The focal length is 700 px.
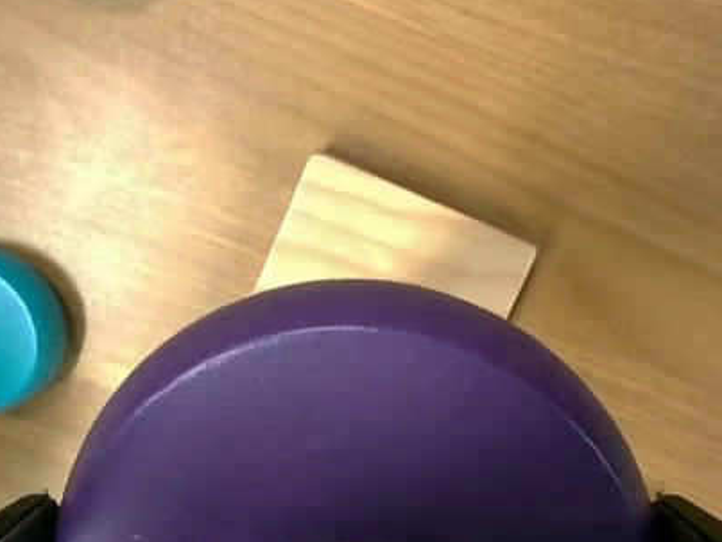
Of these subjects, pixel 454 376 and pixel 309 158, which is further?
pixel 309 158

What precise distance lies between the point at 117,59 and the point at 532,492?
0.724ft

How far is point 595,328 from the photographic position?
0.259 meters

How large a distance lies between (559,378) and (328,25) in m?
0.188

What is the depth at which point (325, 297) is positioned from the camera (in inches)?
3.33

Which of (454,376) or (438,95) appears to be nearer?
(454,376)

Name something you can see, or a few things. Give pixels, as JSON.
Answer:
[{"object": "purple ring", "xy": [194, 508]}]

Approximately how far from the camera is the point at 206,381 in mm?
79

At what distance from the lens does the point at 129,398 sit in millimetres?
83

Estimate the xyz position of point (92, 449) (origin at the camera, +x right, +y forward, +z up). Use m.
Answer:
(-0.033, 0.084, -0.022)

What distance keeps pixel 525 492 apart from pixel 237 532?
34mm

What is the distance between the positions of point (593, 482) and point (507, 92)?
0.187m

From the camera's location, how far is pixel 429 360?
79 mm

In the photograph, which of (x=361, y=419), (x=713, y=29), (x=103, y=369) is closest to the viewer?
(x=361, y=419)

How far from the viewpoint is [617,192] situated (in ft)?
0.820

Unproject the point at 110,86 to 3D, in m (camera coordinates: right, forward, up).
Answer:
(-0.090, 0.247, 0.066)

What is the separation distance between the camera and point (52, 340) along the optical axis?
252 millimetres

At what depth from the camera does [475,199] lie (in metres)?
0.252
